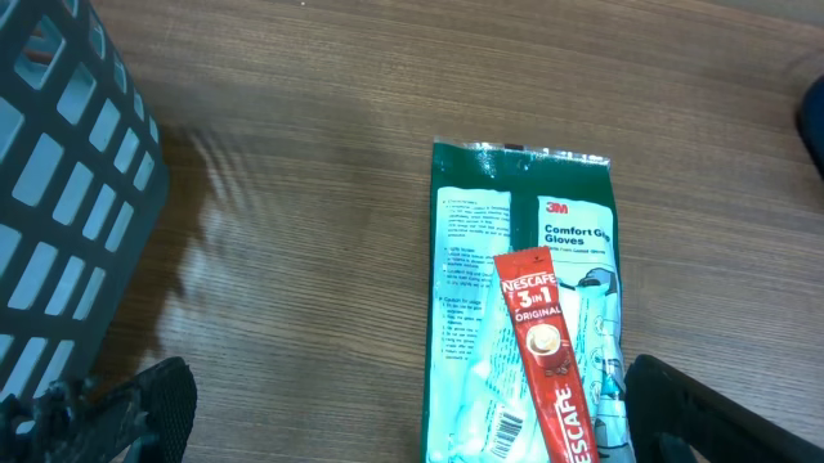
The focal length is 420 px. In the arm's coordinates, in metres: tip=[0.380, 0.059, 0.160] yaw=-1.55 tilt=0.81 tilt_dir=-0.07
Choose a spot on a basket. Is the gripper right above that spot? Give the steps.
Basket: at (84, 174)
Going straight down, the gripper lands at: (384, 383)
Error right in the image: about -0.137 m
Error up in the image: about 0.083 m
Image right, in the arm's axes = (cos(yaw), sin(yaw)) = (cos(-1.55), sin(-1.55)) = (0.021, -1.000)
Image up, in the arm's axes = (-sin(yaw), cos(yaw)) = (1.000, 0.021)
Move = error right * image right + error up * image up = -0.137 * (0.021, -1.000) + 0.083 * (1.000, 0.021) = (0.080, 0.139) m
Goal = tip + move = (0.380, 0.059) + (0.080, 0.139) = (0.460, 0.198) m
Distance to move = sqrt(0.080^2 + 0.139^2) = 0.160 m
Lined up (within 0.02 m)? 0.160 >= 0.02, so no
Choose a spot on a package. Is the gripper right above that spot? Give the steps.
Package: at (522, 198)
Going straight down, the gripper lands at: (384, 383)
Error right in the image: about 0.092 m
Error up in the image: about 0.122 m
Image right, in the arm's axes = (cos(yaw), sin(yaw)) = (cos(-1.55), sin(-1.55)) = (0.021, -1.000)
Image up, in the arm's axes = (-sin(yaw), cos(yaw)) = (1.000, 0.021)
Move = error right * image right + error up * image up = 0.092 * (0.021, -1.000) + 0.122 * (1.000, 0.021) = (0.124, -0.089) m
Goal = tip + move = (0.380, 0.059) + (0.124, -0.089) = (0.504, -0.030) m
Distance to move = sqrt(0.124^2 + (-0.089)^2) = 0.153 m
Lined up (within 0.02 m)? 0.153 >= 0.02, so no
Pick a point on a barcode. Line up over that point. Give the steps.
Barcode: at (510, 423)
Going straight down, the gripper lands at: (384, 383)
Error right in the image: about 0.067 m
Error up in the image: about -0.020 m
Image right, in the arm's axes = (cos(yaw), sin(yaw)) = (cos(-1.55), sin(-1.55)) = (0.021, -1.000)
Image up, in the arm's axes = (-sin(yaw), cos(yaw)) = (1.000, 0.021)
Move = error right * image right + error up * image up = 0.067 * (0.021, -1.000) + (-0.020) * (1.000, 0.021) = (-0.019, -0.067) m
Goal = tip + move = (0.380, 0.059) + (-0.019, -0.067) = (0.361, -0.008) m
Distance to move = sqrt((-0.019)^2 + (-0.067)^2) = 0.070 m
Lined up before the move (within 0.02 m)? 0.070 >= 0.02, so no
